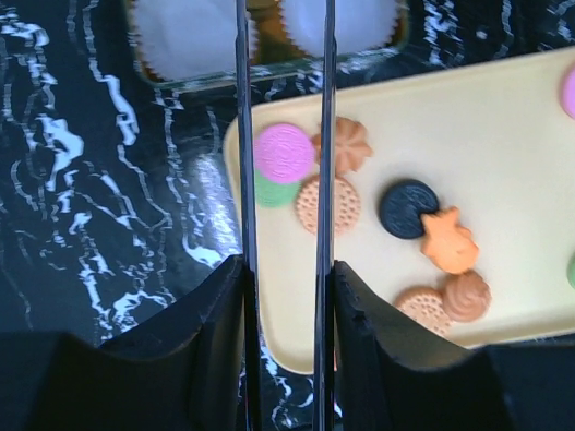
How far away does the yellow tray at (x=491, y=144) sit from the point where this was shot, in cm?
31.8 cm.
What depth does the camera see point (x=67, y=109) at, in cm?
32.2 cm.
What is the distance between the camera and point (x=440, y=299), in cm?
33.6 cm.
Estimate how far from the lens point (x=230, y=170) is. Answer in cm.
31.6 cm.
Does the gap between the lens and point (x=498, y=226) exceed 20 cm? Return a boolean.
True
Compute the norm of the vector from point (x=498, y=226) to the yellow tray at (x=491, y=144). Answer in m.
0.065 m.
